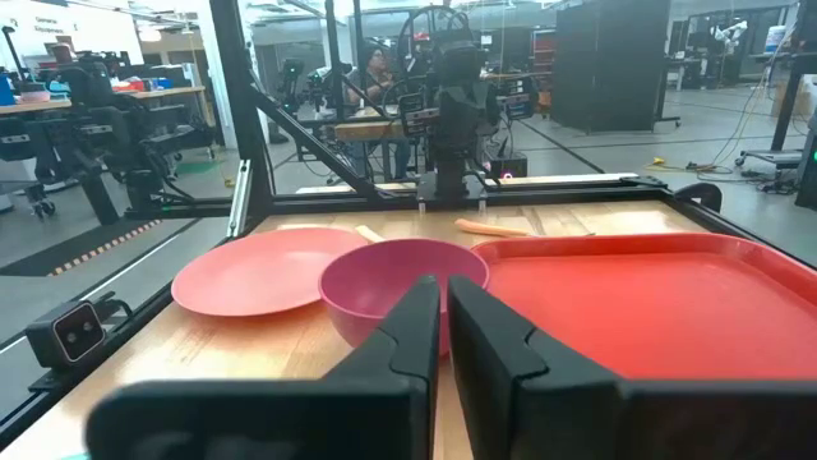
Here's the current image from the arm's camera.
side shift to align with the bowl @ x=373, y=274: left: 1.9in
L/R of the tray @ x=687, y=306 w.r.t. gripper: right
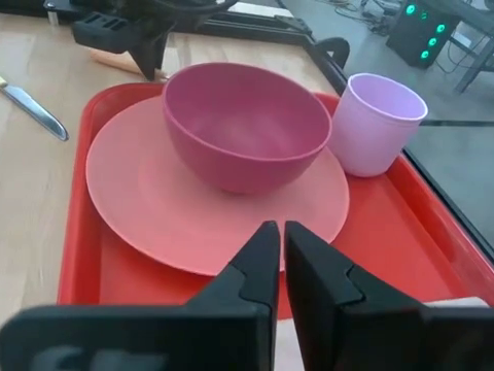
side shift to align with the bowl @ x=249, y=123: left: 0.6in
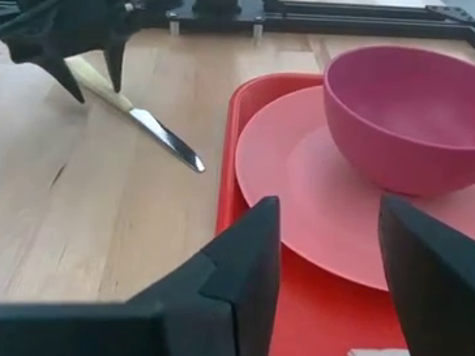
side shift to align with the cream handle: left: 8.3in
